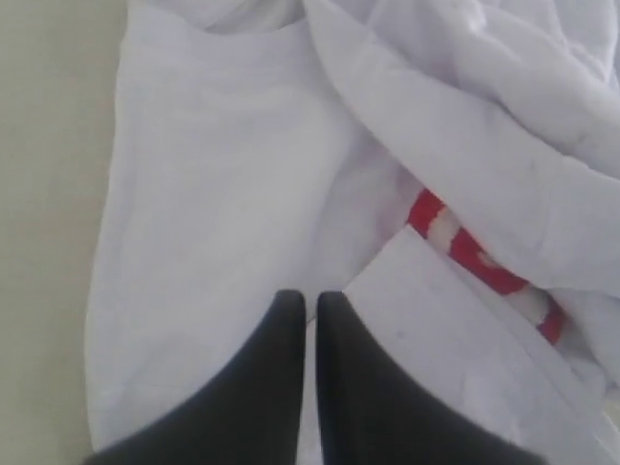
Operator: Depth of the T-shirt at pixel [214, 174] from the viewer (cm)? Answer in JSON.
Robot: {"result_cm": 25.6}
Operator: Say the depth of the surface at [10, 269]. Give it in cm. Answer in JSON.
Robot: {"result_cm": 22.6}
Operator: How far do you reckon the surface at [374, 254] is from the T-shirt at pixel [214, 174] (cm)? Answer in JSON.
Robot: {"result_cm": 8.7}
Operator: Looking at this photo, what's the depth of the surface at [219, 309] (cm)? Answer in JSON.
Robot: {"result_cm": 24.3}
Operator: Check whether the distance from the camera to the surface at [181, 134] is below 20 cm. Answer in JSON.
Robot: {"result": false}
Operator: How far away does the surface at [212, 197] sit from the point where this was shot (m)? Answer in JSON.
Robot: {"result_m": 0.254}
